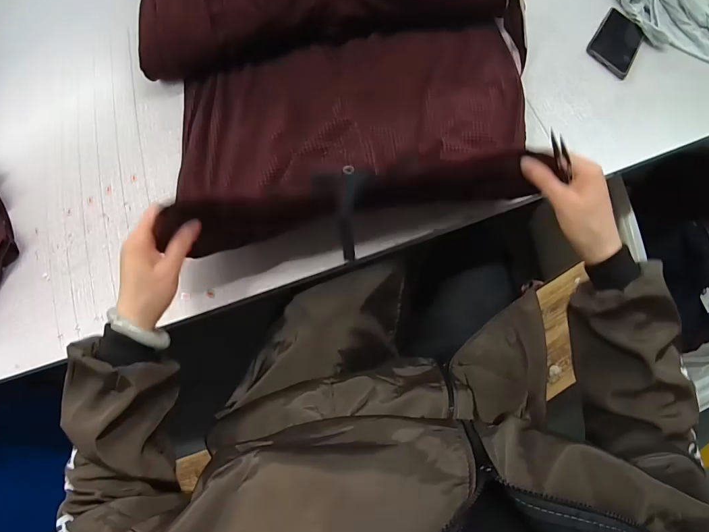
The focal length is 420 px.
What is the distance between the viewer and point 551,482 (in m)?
0.222

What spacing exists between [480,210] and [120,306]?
15.06 inches

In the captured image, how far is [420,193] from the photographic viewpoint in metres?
0.403

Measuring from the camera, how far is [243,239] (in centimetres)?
40.0

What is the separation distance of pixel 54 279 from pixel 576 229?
0.656 metres

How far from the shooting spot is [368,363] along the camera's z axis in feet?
1.599

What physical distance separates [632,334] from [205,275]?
1.509 ft

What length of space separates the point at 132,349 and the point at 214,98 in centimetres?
34.3

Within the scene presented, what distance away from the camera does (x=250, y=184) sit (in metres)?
0.448

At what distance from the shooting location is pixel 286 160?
463 mm

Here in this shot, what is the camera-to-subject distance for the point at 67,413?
0.324 m

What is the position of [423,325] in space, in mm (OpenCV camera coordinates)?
(98, 83, 572)

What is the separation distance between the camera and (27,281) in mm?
491

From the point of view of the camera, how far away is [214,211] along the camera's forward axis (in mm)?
355

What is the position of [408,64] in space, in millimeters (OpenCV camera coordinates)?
(77, -260, 495)

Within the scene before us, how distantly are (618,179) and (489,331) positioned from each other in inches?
17.03

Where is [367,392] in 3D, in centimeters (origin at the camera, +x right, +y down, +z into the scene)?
(1.6, 12.8, 41.1)

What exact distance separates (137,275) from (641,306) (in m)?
0.458

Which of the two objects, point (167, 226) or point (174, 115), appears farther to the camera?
point (174, 115)
